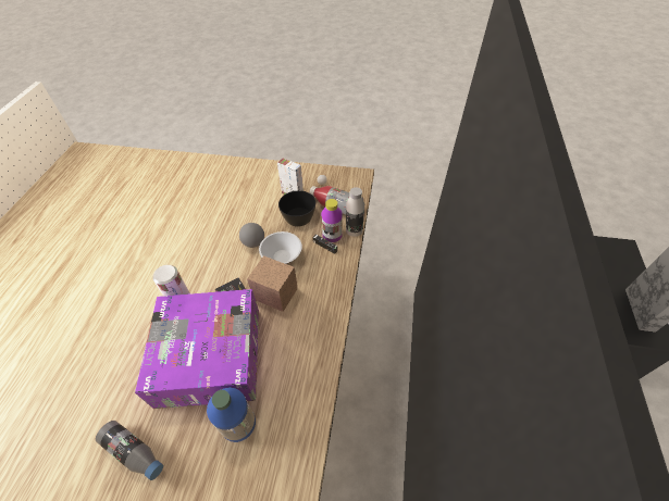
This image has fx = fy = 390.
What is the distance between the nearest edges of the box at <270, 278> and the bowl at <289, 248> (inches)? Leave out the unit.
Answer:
0.6
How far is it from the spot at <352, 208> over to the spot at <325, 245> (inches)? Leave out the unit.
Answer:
4.8
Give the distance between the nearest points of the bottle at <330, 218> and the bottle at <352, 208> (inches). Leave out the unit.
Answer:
0.5
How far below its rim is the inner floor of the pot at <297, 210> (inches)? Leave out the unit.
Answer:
2.0
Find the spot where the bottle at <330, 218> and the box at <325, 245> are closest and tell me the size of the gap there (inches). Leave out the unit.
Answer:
0.4
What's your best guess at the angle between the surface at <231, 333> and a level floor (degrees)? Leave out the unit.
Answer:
0
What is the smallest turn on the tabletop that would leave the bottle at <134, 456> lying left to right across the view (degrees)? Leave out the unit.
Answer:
30
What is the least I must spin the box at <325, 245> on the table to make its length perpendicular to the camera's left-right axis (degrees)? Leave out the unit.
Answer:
53
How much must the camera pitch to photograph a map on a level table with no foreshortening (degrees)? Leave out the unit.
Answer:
40
